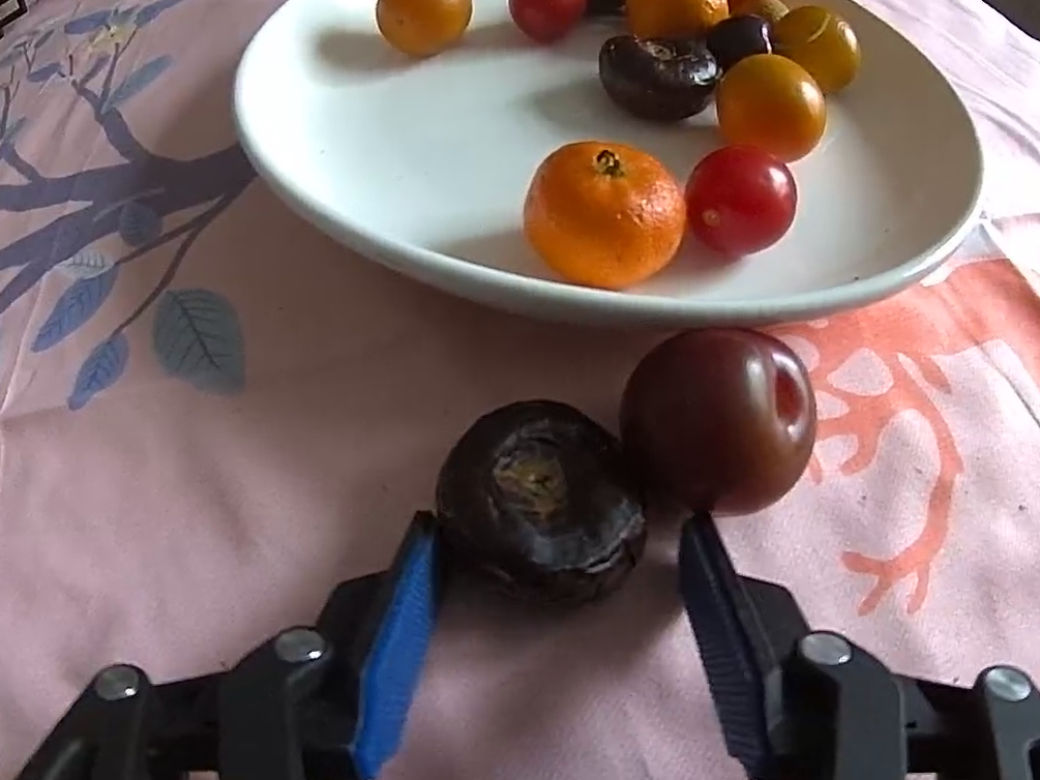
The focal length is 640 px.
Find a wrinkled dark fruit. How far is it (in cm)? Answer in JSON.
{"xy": [539, 503], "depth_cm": 11.1}
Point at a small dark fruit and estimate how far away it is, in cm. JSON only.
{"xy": [654, 78], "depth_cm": 19.1}
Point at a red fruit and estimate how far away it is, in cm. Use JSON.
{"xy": [741, 195], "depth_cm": 15.1}
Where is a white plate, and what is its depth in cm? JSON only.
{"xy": [413, 162], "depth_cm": 18.6}
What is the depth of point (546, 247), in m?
0.144
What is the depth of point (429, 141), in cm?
19.4
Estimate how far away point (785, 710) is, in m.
0.068
